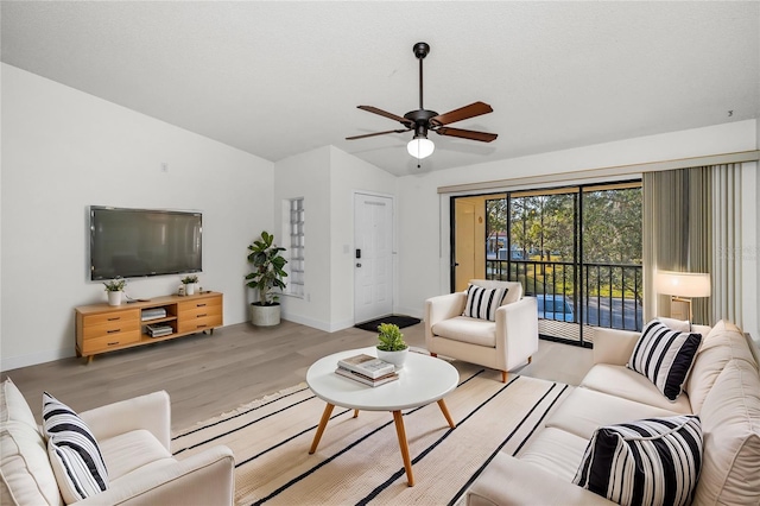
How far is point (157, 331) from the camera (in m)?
4.25
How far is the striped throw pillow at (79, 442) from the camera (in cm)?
111.0
